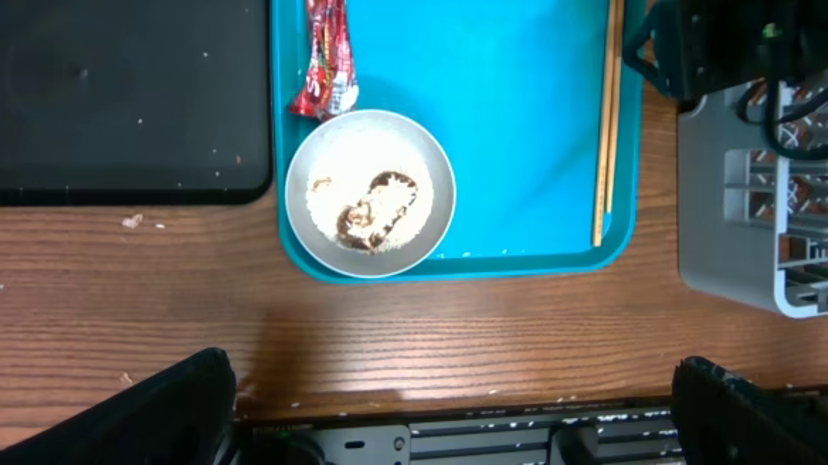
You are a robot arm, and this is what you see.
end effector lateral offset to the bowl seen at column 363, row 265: Left by 67 millimetres
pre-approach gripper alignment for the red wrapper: Left by 88 millimetres and up by 3 millimetres
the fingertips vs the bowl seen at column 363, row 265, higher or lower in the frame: Lower
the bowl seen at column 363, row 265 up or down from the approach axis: Down
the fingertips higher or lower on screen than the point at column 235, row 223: Lower
